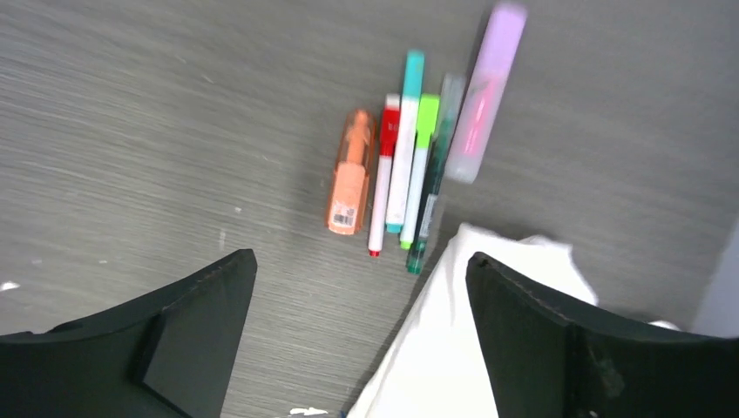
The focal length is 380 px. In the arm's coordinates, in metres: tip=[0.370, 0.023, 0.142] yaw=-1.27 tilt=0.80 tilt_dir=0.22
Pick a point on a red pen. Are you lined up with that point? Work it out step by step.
Red pen: at (391, 115)
Going straight down, the gripper lands at: (346, 226)
Offset right in the picture: about 0.031 m
Offset up in the picture: about 0.075 m
Picture right, in the arm's axes = (cos(yaw), sin(yaw)) = (cos(-1.27), sin(-1.27)) = (0.296, -0.955)
Picture up, in the arm's axes = (-sin(yaw), cos(yaw)) = (0.955, 0.296)
Move = offset right * picture right + offset up * picture up = 0.031 * (0.296, -0.955) + 0.075 * (0.955, 0.296) = (0.081, -0.007) m
New position = tip + move = (0.370, 0.023) + (0.081, -0.007) = (0.451, 0.016) m
Length of the move = sqrt(0.081^2 + (-0.007)^2) = 0.081 m
Lined up (within 0.02 m)? 0.081 >= 0.02, so no
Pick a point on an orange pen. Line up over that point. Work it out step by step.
Orange pen: at (347, 198)
Going straight down, the gripper lands at: (346, 226)
Offset right in the picture: about 0.001 m
Offset up in the picture: about 0.020 m
Picture right, in the arm's axes = (cos(yaw), sin(yaw)) = (cos(-1.27), sin(-1.27)) = (0.296, -0.955)
Picture up, in the arm's axes = (-sin(yaw), cos(yaw)) = (0.955, 0.296)
Move = offset right * picture right + offset up * picture up = 0.001 * (0.296, -0.955) + 0.020 * (0.955, 0.296) = (0.019, 0.005) m
New position = tip + move = (0.370, 0.023) + (0.019, 0.005) = (0.389, 0.028) m
Length of the move = sqrt(0.019^2 + 0.005^2) = 0.01965 m
Already lined up (within 0.02 m)? 0.01965 < 0.02, so yes
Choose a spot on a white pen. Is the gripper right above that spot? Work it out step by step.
White pen: at (414, 64)
Going straight down, the gripper lands at: (346, 226)
Offset right in the picture: about 0.046 m
Offset up in the picture: about 0.109 m
Picture right, in the arm's axes = (cos(yaw), sin(yaw)) = (cos(-1.27), sin(-1.27)) = (0.296, -0.955)
Picture up, in the arm's axes = (-sin(yaw), cos(yaw)) = (0.955, 0.296)
Move = offset right * picture right + offset up * picture up = 0.046 * (0.296, -0.955) + 0.109 * (0.955, 0.296) = (0.118, -0.012) m
New position = tip + move = (0.370, 0.023) + (0.118, -0.012) = (0.488, 0.011) m
Length of the move = sqrt(0.118^2 + (-0.012)^2) = 0.119 m
Lined up (within 0.02 m)? 0.119 >= 0.02, so no
